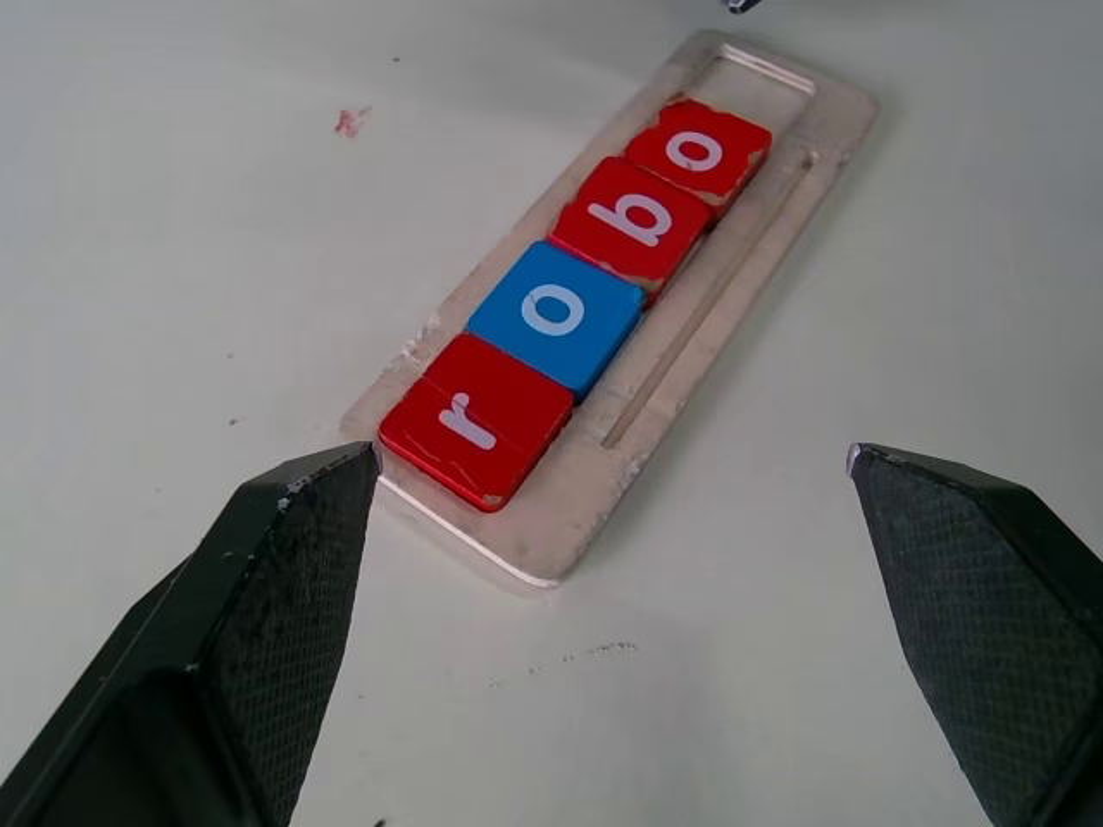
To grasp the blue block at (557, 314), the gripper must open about 0.03 m.
